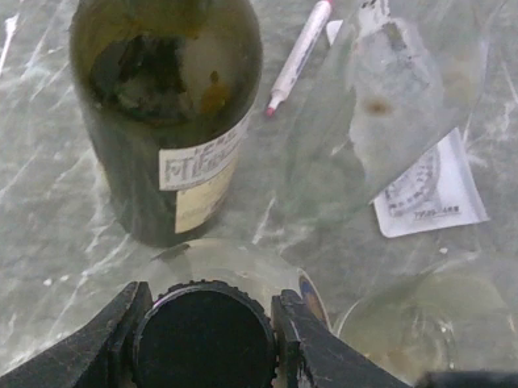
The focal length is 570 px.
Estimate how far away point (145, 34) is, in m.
0.185
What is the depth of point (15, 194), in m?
0.381
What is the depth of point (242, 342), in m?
0.111
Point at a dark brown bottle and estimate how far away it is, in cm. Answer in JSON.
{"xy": [163, 36], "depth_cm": 18.4}
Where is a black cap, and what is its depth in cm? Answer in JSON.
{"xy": [205, 349], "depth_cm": 11.1}
